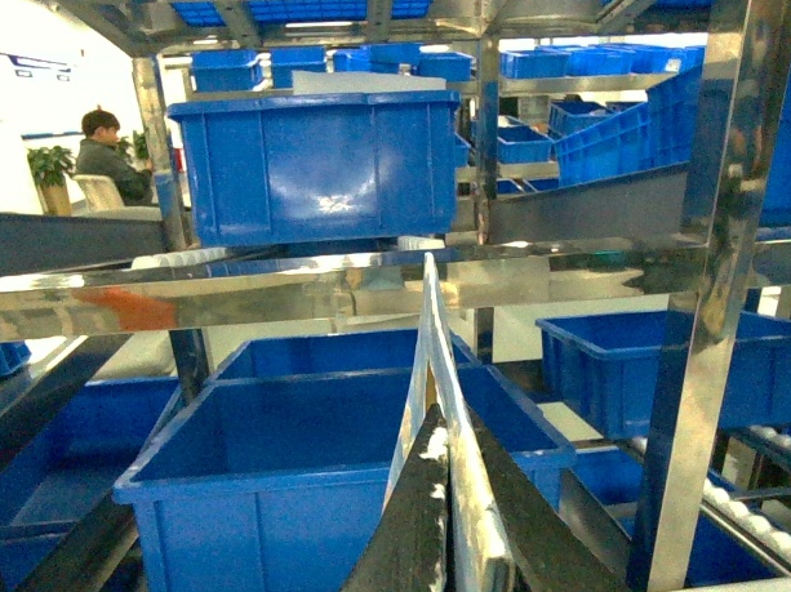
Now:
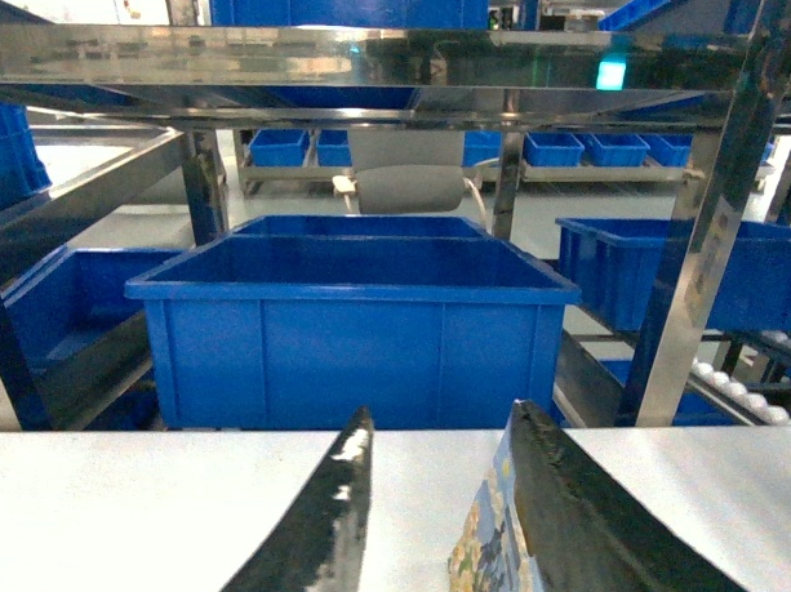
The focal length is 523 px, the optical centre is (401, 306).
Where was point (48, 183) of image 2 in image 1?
[28, 355]
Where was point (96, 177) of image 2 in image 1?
[77, 345]
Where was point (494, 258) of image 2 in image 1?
[483, 392]
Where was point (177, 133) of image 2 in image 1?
hidden
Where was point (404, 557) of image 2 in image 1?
out of view
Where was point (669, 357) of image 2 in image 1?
[672, 523]
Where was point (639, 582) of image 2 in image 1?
on the gripper
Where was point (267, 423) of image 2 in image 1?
out of view
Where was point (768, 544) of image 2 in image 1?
out of view
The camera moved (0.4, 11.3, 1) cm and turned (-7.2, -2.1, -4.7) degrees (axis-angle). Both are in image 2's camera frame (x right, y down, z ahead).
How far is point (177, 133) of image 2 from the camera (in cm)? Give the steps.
Match in image 1: hidden, so can't triangulate
Depth ≈ 100.7 cm
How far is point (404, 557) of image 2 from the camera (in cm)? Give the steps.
Match in image 1: out of view, so can't triangulate
Depth ≈ 38.5 cm
